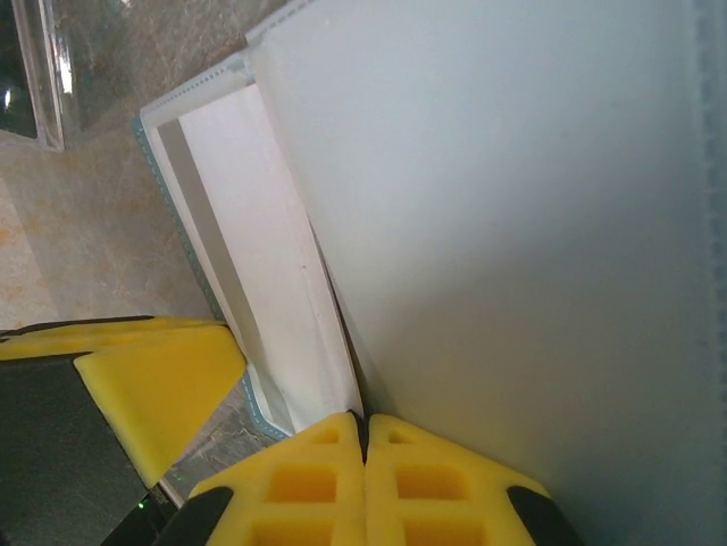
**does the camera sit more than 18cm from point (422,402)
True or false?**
False.

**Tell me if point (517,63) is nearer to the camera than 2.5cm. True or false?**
False.

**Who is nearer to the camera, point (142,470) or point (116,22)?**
Point (142,470).

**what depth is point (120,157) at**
17.0cm.

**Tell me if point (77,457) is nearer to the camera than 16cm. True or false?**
True.

